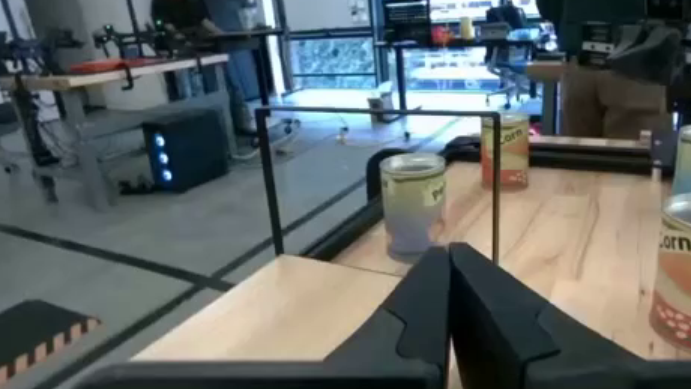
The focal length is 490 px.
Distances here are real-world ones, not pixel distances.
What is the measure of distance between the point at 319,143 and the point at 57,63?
6.143 feet

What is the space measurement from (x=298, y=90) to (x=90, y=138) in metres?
2.410

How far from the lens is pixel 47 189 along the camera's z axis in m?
3.481

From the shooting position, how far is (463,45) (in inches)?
154.80

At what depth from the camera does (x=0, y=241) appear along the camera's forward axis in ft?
9.330

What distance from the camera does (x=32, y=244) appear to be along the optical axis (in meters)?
2.750

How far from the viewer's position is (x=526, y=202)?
0.618m

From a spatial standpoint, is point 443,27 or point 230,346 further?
point 443,27

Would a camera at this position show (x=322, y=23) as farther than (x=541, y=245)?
Yes

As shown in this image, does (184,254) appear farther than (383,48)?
No

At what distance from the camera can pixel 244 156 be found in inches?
153.76

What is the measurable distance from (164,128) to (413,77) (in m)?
2.408

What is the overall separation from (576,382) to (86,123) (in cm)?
352.0

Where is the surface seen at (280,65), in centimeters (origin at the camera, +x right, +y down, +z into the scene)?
(-65.8, -133.2, 508.0)

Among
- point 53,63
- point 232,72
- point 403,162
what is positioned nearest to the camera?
point 403,162

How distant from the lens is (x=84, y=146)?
10.327 feet

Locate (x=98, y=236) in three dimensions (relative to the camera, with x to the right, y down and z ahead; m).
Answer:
(-1.311, 0.223, 2.763)

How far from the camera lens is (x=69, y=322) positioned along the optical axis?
6.425 feet

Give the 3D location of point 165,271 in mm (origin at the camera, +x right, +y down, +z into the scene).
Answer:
(-791, 340, 2278)

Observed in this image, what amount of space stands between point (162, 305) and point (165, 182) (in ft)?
5.004

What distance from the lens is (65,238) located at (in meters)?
2.787

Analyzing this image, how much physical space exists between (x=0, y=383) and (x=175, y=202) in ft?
5.267

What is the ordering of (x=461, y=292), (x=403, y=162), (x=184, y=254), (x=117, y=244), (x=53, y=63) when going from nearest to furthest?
(x=461, y=292)
(x=403, y=162)
(x=184, y=254)
(x=117, y=244)
(x=53, y=63)
